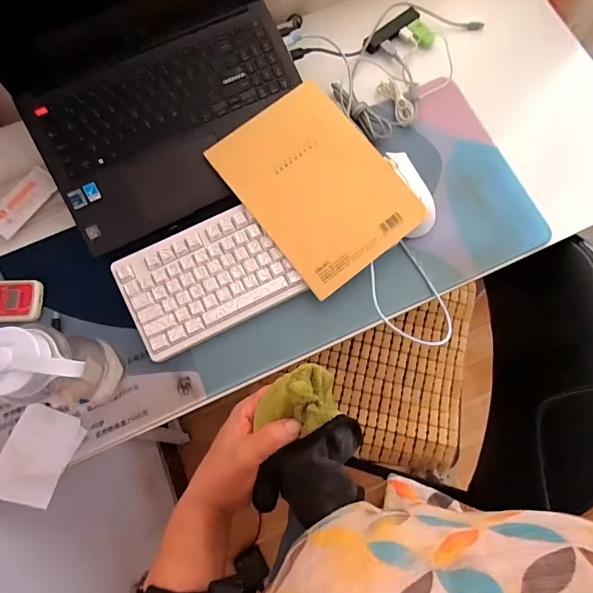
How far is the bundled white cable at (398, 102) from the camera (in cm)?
62.4
